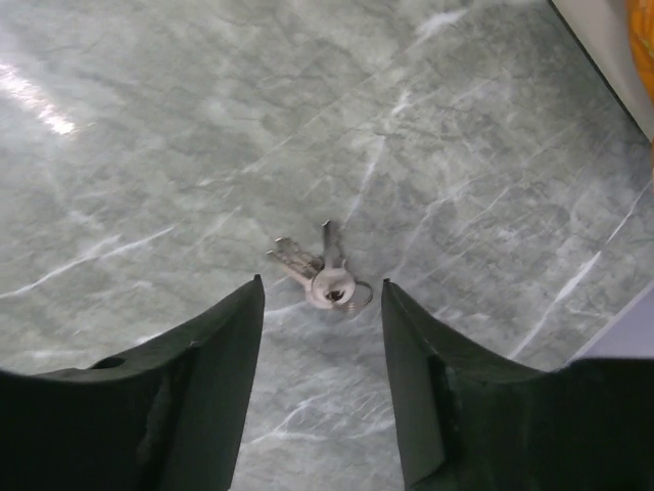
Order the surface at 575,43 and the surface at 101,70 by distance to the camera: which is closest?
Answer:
The surface at 101,70 is closer to the camera.
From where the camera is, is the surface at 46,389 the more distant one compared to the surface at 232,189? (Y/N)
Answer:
N
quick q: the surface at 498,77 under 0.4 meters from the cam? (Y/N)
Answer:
Y
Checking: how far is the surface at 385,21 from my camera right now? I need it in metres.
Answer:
Roughly 0.15 meters from the viewpoint.
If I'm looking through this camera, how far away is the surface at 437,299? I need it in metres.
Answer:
Maybe 0.20 meters.
